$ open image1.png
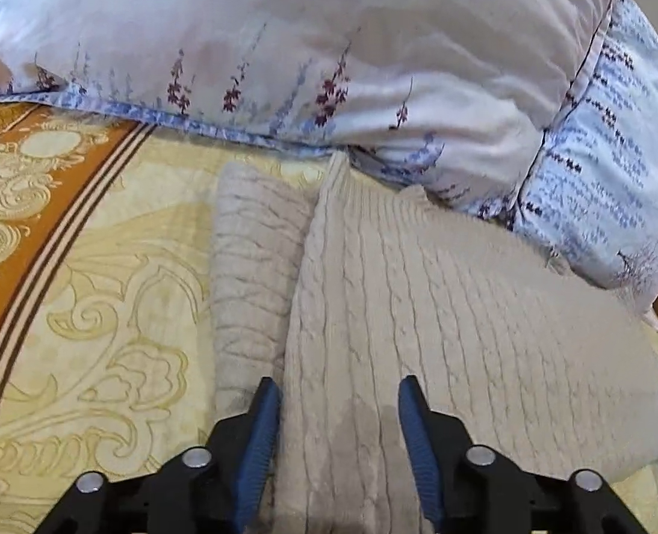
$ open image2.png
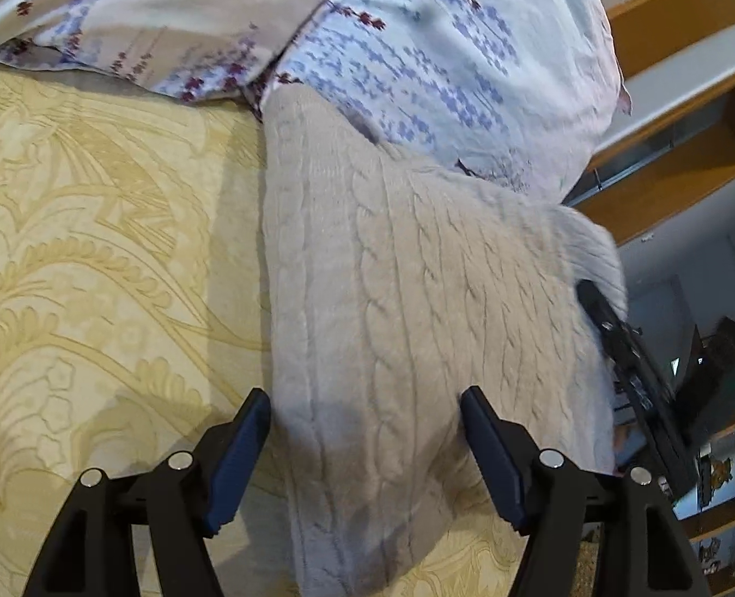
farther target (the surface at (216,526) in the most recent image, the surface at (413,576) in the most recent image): surface at (413,576) in the most recent image
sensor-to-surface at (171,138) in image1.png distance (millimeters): 234
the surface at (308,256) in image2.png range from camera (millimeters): 127
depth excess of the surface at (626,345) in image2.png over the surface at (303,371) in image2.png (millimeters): 58
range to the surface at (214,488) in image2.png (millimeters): 64
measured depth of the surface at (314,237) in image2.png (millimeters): 129
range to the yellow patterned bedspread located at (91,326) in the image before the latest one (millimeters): 128
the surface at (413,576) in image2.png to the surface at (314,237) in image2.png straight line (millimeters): 172
